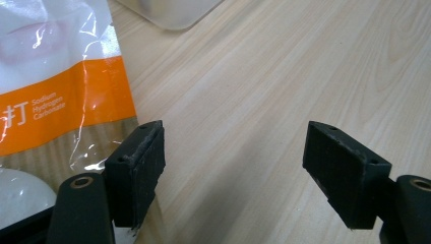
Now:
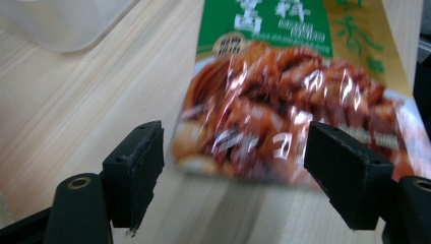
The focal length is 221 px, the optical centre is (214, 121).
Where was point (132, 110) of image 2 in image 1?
[217, 84]
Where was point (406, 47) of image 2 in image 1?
out of view
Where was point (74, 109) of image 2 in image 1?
[171, 75]
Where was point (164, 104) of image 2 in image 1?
[244, 83]
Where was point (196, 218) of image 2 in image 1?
[267, 178]
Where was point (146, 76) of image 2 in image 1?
[230, 59]
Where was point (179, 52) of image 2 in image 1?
[258, 44]
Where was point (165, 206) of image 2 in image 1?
[241, 164]
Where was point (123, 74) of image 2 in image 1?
[211, 55]
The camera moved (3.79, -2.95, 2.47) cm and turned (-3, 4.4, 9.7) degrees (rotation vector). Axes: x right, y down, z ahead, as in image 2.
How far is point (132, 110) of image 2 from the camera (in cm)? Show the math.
In image 1: (217, 84)
Lens distortion: small
Corrected for the turn = (217, 84) rotated by (3, -4.4, -9.7) degrees = (193, 73)
Parallax in x = 193 − 132 = 61 px
Pixels from centre = 193 − 214 = -21 px
Depth = (focal length × move right − pixels from centre × move ahead) ÷ parallax = (221 × 3.79 − (-21) × 2.47) ÷ 61 = (837.59 − (-51.87)) ÷ 61 = 889.46 ÷ 61 = 14.6 cm
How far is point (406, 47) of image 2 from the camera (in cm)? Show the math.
In image 1: out of view, so can't triangulate
Depth by eye ≈ 19.0 cm
